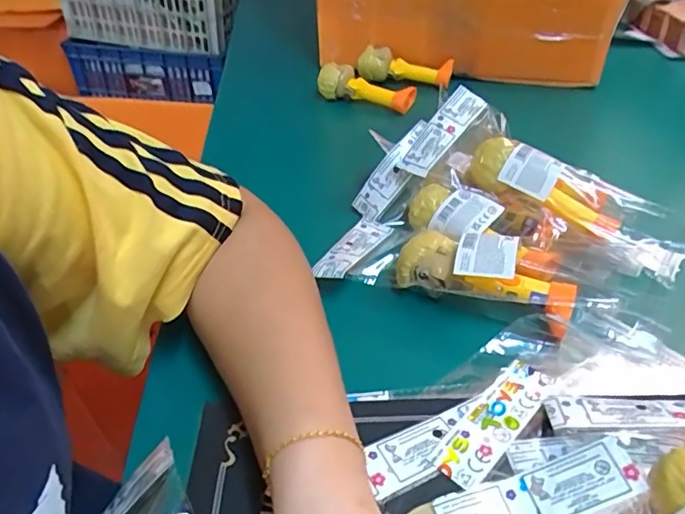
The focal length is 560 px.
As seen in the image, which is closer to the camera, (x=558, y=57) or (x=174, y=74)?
(x=558, y=57)

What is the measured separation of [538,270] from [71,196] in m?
0.31

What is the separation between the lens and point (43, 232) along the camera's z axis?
0.835 ft

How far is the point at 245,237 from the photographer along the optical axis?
1.142 feet

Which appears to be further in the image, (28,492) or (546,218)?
(546,218)

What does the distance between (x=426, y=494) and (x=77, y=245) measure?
21.5cm

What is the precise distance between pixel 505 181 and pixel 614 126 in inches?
28.43

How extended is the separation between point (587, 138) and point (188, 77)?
1.54 m

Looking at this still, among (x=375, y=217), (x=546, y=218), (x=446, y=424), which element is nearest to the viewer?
(x=446, y=424)

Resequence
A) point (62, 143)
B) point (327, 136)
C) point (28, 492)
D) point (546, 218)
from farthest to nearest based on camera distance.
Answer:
point (327, 136) > point (546, 218) > point (62, 143) > point (28, 492)

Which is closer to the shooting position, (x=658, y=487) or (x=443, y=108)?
(x=658, y=487)

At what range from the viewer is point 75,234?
0.873ft

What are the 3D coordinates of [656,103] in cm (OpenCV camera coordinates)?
(52.8, -25.9, 93.4)

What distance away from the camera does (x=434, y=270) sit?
39.7cm

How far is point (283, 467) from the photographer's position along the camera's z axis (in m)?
0.23

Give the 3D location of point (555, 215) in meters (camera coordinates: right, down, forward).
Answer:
(0.170, -0.033, 0.444)

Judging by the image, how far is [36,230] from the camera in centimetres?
25.3

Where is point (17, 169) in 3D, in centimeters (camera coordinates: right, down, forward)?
(-14.0, -3.8, 23.9)

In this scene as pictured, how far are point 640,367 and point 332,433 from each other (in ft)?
0.77

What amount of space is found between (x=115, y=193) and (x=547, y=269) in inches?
11.80

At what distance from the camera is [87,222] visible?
269 mm

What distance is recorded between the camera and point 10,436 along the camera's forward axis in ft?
0.71

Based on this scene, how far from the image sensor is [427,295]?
0.41 m
